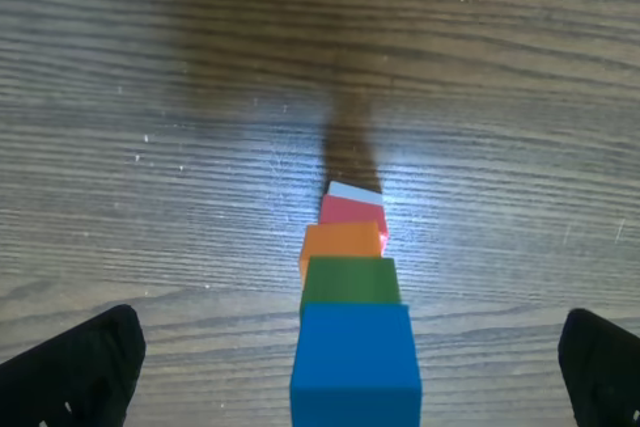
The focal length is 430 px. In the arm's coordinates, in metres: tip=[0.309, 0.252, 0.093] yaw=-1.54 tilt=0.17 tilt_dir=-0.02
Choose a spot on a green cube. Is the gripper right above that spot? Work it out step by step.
Green cube: at (351, 280)
Spot straight below the gripper: (354, 273)
Error right in the image ≈ -0.001 m
Error up in the image ≈ -0.002 m
Image right, in the arm's axes = (cos(yaw), sin(yaw)) = (cos(-1.54), sin(-1.54)) = (0.031, -1.000)
Image up, in the arm's axes = (-sin(yaw), cos(yaw)) = (1.000, 0.031)
Move = error right × image right + error up × image up = -0.001 × (0.031, -1.000) + (-0.002) × (1.000, 0.031) = (-0.002, 0.001) m
New position = tip + move = (0.309, 0.252) + (-0.002, 0.001) = (0.307, 0.253) m
Length of the move = √((-0.002)² + 0.001²) = 0.002 m
Lined up (within 0.02 m)? 0.002 < 0.02, so yes
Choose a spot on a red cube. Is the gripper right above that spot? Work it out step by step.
Red cube: at (355, 211)
Spot straight below the gripper: (354, 273)
Error right in the image ≈ 0.000 m
Error up in the image ≈ -0.001 m
Image right, in the arm's axes = (cos(yaw), sin(yaw)) = (cos(-1.54), sin(-1.54)) = (0.031, -1.000)
Image up, in the arm's axes = (-sin(yaw), cos(yaw)) = (1.000, 0.031)
Move = error right × image right + error up × image up = 0.000 × (0.031, -1.000) + (-0.001) × (1.000, 0.031) = (-0.001, 0.000) m
New position = tip + move = (0.309, 0.252) + (-0.001, 0.000) = (0.308, 0.252) m
Length of the move = √((-0.001)² + 0.000²) = 0.001 m
Lined up (within 0.02 m)? 0.001 < 0.02, so yes
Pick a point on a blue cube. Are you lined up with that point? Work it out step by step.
Blue cube: at (355, 356)
Spot straight below the gripper: (354, 273)
Error right in the image ≈ 0.001 m
Error up in the image ≈ -0.009 m
Image right, in the arm's axes = (cos(yaw), sin(yaw)) = (cos(-1.54), sin(-1.54)) = (0.031, -1.000)
Image up, in the arm's axes = (-sin(yaw), cos(yaw)) = (1.000, 0.031)
Move = error right × image right + error up × image up = 0.001 × (0.031, -1.000) + (-0.009) × (1.000, 0.031) = (-0.009, -0.001) m
New position = tip + move = (0.309, 0.252) + (-0.009, -0.001) = (0.300, 0.251) m
Length of the move = √((-0.009)² + (-0.001)²) = 0.009 m
Lined up (within 0.02 m)? 0.009 < 0.02, so yes
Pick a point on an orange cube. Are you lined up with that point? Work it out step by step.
Orange cube: at (344, 240)
Spot straight below the gripper: (354, 273)
Error right in the image ≈ -0.003 m
Error up in the image ≈ 0.000 m
Image right, in the arm's axes = (cos(yaw), sin(yaw)) = (cos(-1.54), sin(-1.54)) = (0.031, -1.000)
Image up, in the arm's axes = (-sin(yaw), cos(yaw)) = (1.000, 0.031)
Move = error right × image right + error up × image up = -0.003 × (0.031, -1.000) + 0.000 × (1.000, 0.031) = (0.000, 0.003) m
New position = tip + move = (0.309, 0.252) + (0.000, 0.003) = (0.309, 0.255) m
Length of the move = √(0.000² + 0.003²) = 0.003 m
Lined up (within 0.02 m)? 0.003 < 0.02, so yes
